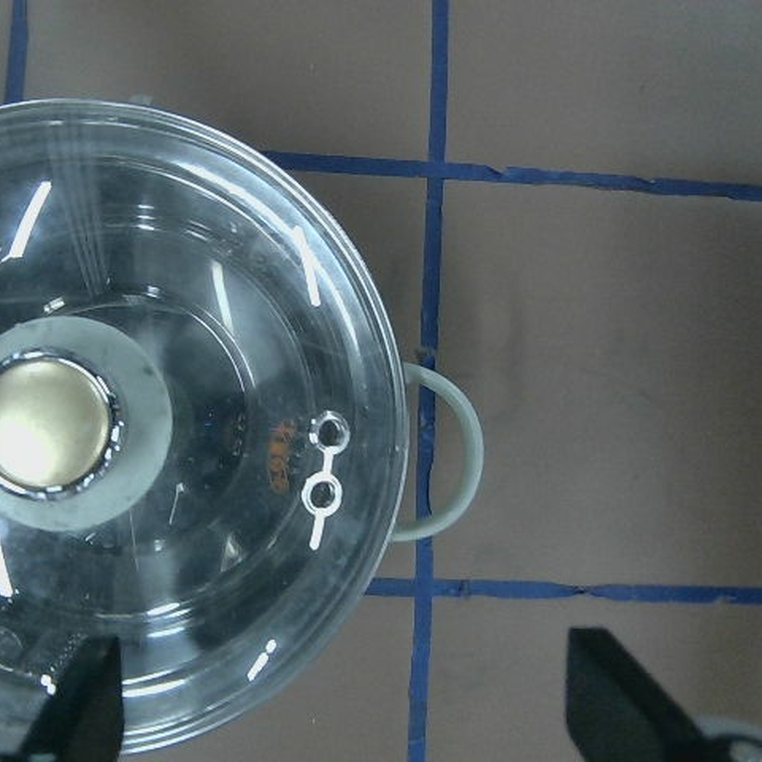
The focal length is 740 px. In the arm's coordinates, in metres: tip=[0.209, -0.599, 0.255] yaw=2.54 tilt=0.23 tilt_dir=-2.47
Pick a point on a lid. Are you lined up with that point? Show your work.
Lid: at (88, 396)
Where the gripper would land: (293, 565)
Error right in the image ~ -0.064 m
Error up in the image ~ 0.060 m
Image right, in the arm's axes = (cos(yaw), sin(yaw)) = (cos(2.54), sin(2.54)) = (-0.824, 0.566)
Image up, in the arm's axes = (-sin(yaw), cos(yaw)) = (-0.566, -0.824)
Move = error right * image right + error up * image up = -0.064 * (-0.824, 0.566) + 0.060 * (-0.566, -0.824) = (0.019, -0.086) m
Target = tip + move = (0.209, -0.599) + (0.019, -0.086) = (0.228, -0.685) m
Length of the move = sqrt(0.019**2 + (-0.086)**2) = 0.088 m
Lined up (within 0.02 m)? 0.088 >= 0.02, so no
